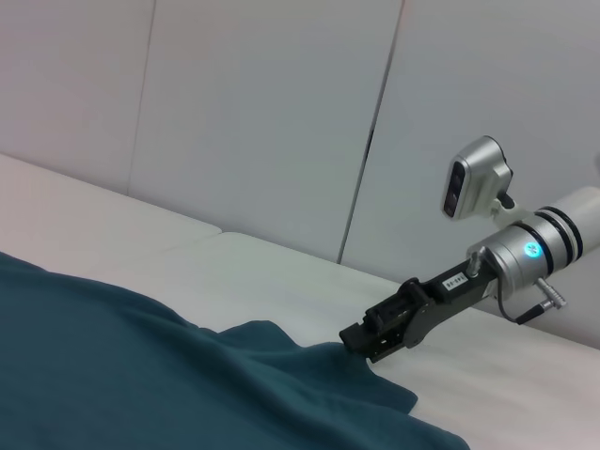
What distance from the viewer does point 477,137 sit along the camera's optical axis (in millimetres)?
777

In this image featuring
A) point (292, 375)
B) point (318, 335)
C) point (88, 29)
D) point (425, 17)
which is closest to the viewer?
point (292, 375)

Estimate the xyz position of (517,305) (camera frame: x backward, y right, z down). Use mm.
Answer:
(-793, 298, 111)

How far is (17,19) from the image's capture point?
98.0 cm

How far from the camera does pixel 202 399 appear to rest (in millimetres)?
411

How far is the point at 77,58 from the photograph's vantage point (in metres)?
0.957

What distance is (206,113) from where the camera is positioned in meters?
0.898

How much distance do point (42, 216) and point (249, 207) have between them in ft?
0.972

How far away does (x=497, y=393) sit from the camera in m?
0.549

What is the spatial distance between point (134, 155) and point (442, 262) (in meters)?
0.524

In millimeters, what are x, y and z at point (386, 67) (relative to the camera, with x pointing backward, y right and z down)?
(-799, 120, -219)

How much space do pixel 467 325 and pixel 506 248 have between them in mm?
234

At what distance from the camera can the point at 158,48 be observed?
0.907 meters

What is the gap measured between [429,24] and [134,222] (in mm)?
489

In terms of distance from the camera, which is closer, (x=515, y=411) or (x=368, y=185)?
(x=515, y=411)

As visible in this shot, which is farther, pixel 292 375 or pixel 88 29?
pixel 88 29

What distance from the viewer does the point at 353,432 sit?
0.401 meters

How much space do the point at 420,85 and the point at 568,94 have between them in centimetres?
18.3

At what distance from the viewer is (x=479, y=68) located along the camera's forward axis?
30.02 inches

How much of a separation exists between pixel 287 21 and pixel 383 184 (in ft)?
0.900

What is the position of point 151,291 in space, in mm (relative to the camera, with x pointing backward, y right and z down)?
(-594, -154, 69)

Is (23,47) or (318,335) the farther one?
(23,47)

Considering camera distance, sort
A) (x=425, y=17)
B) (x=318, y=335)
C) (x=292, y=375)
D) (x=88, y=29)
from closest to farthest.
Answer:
(x=292, y=375), (x=318, y=335), (x=425, y=17), (x=88, y=29)
